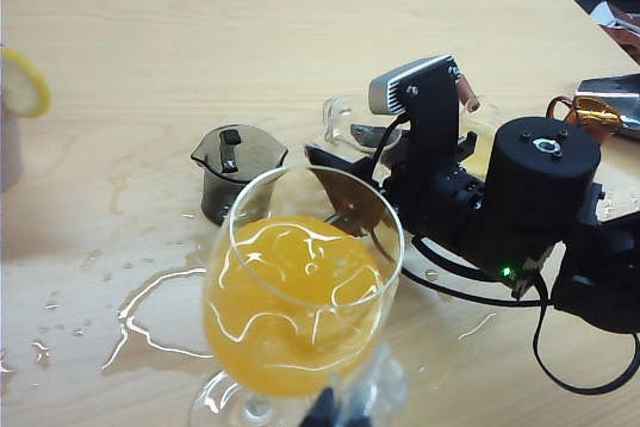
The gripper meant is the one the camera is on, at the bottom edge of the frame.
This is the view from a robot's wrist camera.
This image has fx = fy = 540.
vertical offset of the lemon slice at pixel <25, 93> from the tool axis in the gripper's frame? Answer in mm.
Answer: down: 26
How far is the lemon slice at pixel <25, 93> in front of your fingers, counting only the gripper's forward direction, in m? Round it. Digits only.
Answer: 0.25
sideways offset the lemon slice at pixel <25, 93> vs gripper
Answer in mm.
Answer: left: 212
